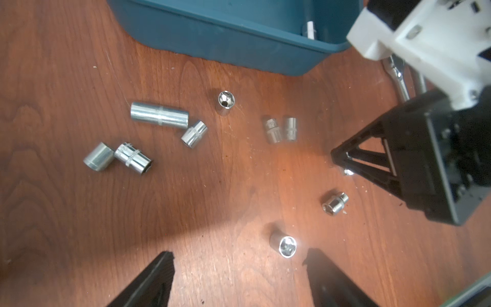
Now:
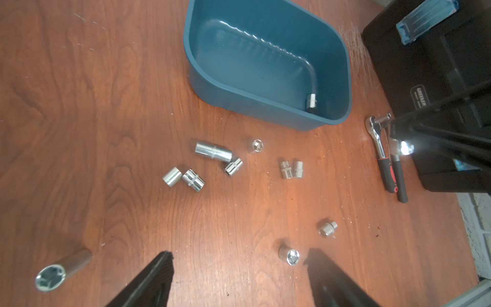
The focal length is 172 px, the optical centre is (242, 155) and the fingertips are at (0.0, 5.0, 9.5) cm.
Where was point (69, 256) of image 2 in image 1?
out of view
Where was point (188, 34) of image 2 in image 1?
out of view
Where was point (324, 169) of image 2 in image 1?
[327, 126]
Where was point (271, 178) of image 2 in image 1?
[253, 146]
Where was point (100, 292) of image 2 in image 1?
out of view
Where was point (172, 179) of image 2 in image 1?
[98, 160]
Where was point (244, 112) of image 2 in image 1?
[203, 53]
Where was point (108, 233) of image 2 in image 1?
[15, 245]
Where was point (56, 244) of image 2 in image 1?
out of view
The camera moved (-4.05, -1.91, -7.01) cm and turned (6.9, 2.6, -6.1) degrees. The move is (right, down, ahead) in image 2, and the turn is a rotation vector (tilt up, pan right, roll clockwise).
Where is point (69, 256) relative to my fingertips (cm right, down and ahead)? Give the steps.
In image 1: out of view, so can't triangulate
Estimated depth ≈ 15.3 cm
Right of the camera ≈ -15.5 cm
Down from the camera ≈ 8.4 cm
From the fingertips = (right, down, depth) − fingertips = (-15.5, 8.4, 15.3) − (0.0, 5.0, 9.5) = (-15.5, 3.4, 5.8) cm
If I closed now, would that point be between the fingertips? no
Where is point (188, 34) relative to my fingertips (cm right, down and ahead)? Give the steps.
In image 1: out of view, so can't triangulate
Estimated depth ≈ 18.6 cm
Right of the camera ≈ -5.9 cm
Down from the camera ≈ -12.3 cm
From the fingertips = (right, down, depth) − fingertips = (-5.9, -12.3, 18.6) − (0.0, 5.0, 9.5) = (-5.9, -17.3, 9.1) cm
If I closed now, would that point be between the fingertips? no
